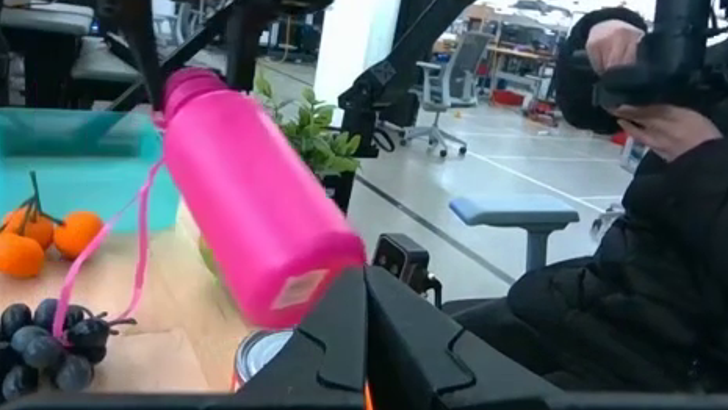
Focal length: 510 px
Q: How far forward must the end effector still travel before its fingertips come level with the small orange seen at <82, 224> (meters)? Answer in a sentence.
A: The approach depth from the fingertips to the small orange seen at <82, 224> is about 0.310 meters.
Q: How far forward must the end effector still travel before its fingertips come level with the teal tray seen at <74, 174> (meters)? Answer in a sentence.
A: The approach depth from the fingertips to the teal tray seen at <74, 174> is about 0.344 meters.
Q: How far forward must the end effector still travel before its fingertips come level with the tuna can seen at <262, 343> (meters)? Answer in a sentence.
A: The approach depth from the fingertips to the tuna can seen at <262, 343> is about 0.174 meters.
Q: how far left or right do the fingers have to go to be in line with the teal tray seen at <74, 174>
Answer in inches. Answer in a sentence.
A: Lining my fingers up with the teal tray seen at <74, 174> takes a sideways move of 9.2 inches to the left.
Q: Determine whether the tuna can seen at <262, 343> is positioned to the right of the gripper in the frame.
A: no
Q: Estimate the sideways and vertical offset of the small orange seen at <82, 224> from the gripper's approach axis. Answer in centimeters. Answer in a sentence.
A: The gripper should go 21.7 centimeters to the left and 11.8 centimeters down.
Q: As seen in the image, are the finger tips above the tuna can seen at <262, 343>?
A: Yes.
